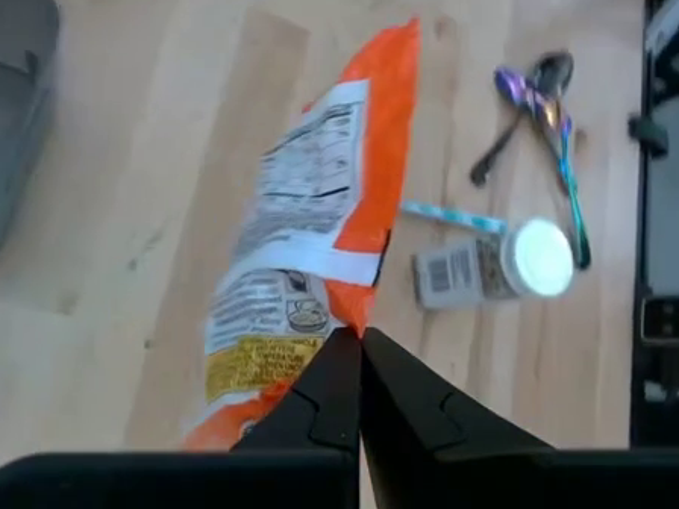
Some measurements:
Compute the norm of the vector from the spot at pixel (475, 227) to the spot at pixel (149, 24).
A) 15 centimetres
B) 29 centimetres
C) 8 centimetres
D) 5 centimetres
=> B
Find the distance between the spot at pixel (323, 406) and the camera.
A) 7 centimetres
B) 5 centimetres
=> A
Kindly provide the distance between the spot at pixel (420, 240) and the spot at pixel (459, 191).
A) 6 centimetres
B) 4 centimetres
C) 9 centimetres
=> A
Not the pixel distance, the real one: how far is the spot at pixel (323, 406) from the spot at pixel (408, 43)?
A) 7 centimetres
B) 10 centimetres
C) 14 centimetres
=> B
Can you tell how far the spot at pixel (420, 240) is from the camera?
A) 61 centimetres
B) 25 centimetres
C) 16 centimetres
D) 39 centimetres
=> D
the camera and the spot at pixel (141, 164) more than 51 centimetres apart?
A) No
B) Yes
=> A
What is the depth value of the spot at pixel (459, 191)?
A) 90 centimetres
B) 41 centimetres
=> B
Tell me how far into the scene the spot at pixel (408, 43) sits, measured from the camera.
A) 13 centimetres
B) 4 centimetres
C) 8 centimetres
D) 3 centimetres
=> A
